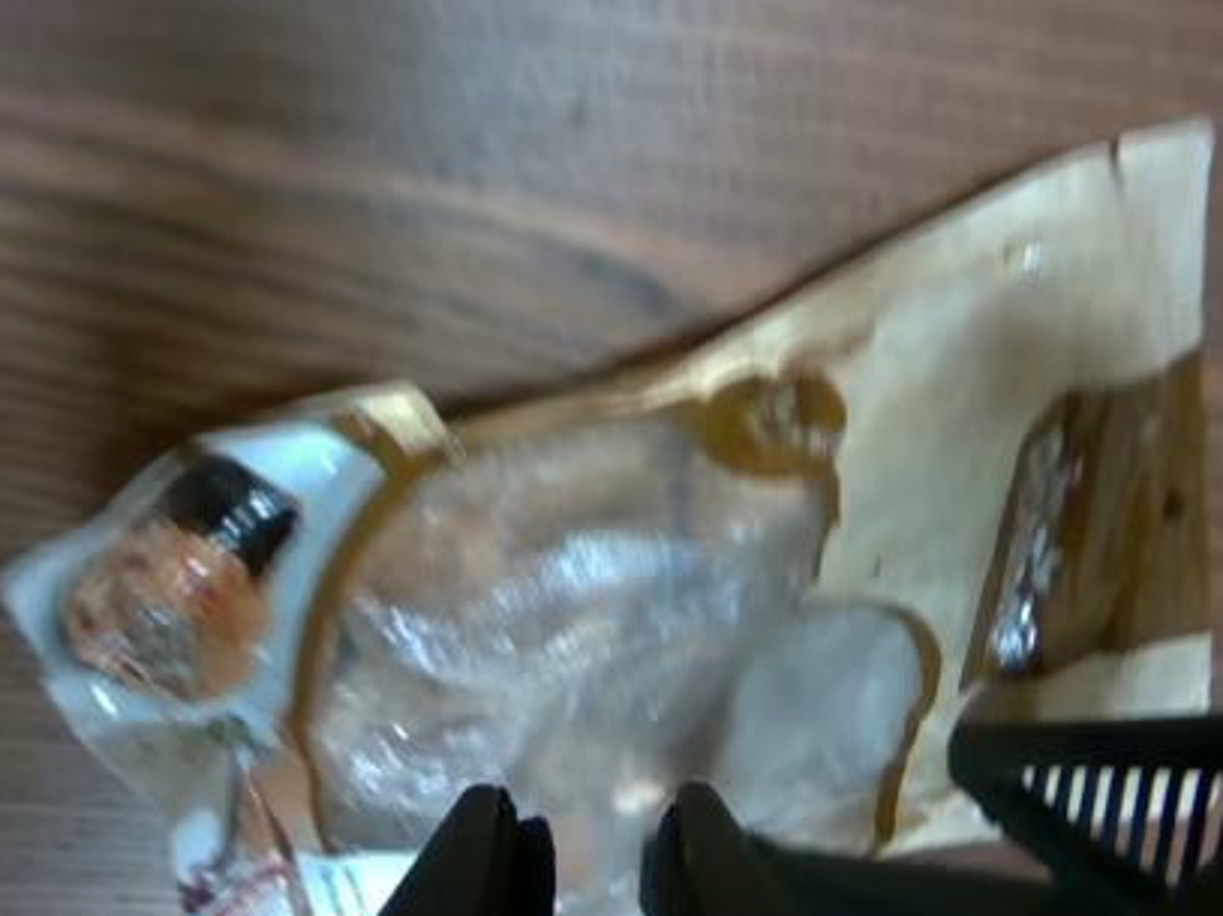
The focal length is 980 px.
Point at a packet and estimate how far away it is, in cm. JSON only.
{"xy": [833, 536], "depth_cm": 19.6}
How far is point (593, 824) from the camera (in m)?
0.196
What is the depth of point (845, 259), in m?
0.183
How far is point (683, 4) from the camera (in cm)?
16.2
